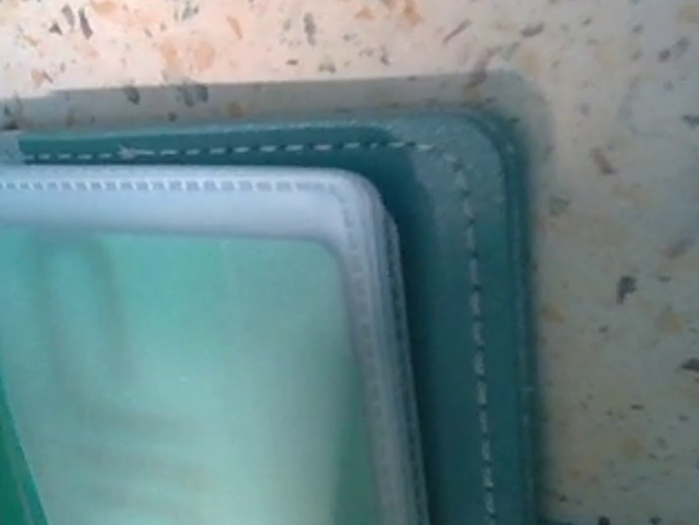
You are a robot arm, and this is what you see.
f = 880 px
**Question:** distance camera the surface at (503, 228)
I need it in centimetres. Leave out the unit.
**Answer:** 8

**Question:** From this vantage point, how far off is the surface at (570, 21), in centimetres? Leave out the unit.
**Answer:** 7

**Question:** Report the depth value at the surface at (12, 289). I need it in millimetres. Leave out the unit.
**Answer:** 106

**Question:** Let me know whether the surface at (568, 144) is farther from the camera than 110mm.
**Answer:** no

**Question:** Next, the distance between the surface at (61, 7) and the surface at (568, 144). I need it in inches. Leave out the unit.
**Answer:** 2

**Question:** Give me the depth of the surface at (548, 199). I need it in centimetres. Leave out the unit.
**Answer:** 8

